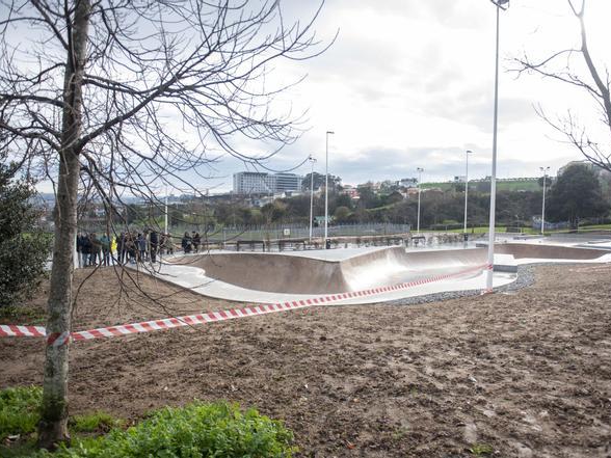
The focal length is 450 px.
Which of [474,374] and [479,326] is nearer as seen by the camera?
[474,374]

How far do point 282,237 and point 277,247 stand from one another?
10453 millimetres

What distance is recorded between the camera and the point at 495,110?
13.4 m

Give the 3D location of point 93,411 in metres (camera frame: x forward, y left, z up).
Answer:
(4.92, 2.30, -1.98)

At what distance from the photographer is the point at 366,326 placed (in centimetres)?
834

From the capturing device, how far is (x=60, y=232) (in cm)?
419

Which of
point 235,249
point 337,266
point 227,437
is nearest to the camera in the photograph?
point 227,437

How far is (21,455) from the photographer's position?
3991 mm

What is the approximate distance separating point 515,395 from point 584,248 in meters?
31.7

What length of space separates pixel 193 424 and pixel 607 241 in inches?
1932

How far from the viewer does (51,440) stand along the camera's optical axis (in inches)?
166

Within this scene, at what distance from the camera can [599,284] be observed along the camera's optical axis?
13.0 meters

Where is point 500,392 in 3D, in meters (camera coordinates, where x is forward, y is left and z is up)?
(4.90, -2.16, -1.81)

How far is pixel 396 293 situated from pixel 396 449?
10.5m

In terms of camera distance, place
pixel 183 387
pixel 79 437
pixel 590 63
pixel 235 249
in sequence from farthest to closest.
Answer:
pixel 235 249 > pixel 590 63 > pixel 183 387 > pixel 79 437

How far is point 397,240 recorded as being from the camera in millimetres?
38540

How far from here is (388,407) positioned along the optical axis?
15.2 ft

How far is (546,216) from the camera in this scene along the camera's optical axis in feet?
231

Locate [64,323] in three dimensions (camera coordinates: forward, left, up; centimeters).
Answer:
(429, 226, -89)

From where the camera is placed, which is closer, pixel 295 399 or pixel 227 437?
pixel 227 437

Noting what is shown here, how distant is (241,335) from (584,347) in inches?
209

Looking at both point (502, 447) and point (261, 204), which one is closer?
point (502, 447)

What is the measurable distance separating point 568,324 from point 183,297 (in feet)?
31.4
